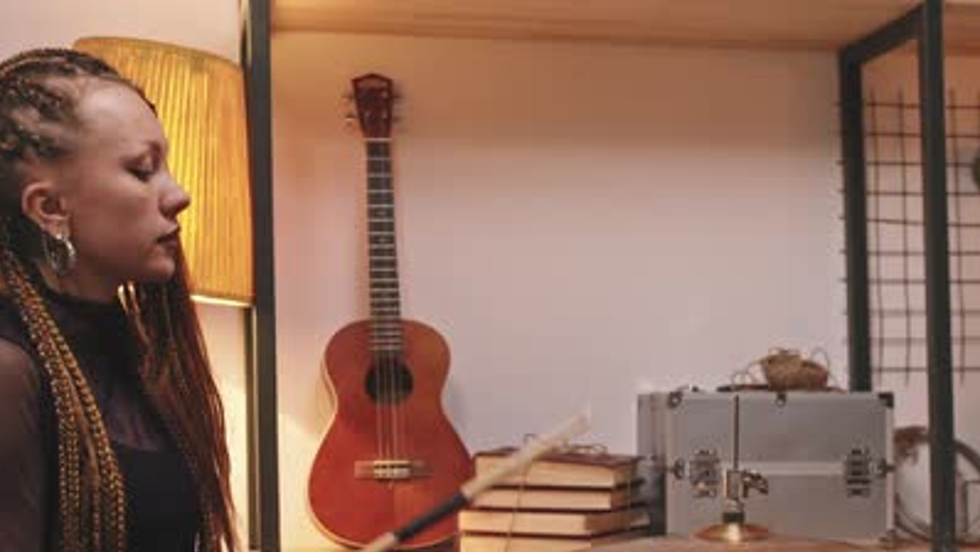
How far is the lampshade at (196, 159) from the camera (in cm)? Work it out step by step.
Edges: (119, 36), (249, 305)
Physical size ≈ 40.7 cm
Size in pixels = sqrt((249 - 119)^2 + (305 - 36)^2) = 299 px
Focal length ≈ 1470 px
Depth = focal length * physical size / size in pixels = 1470 * 40.7 / 299 = 200.1 cm
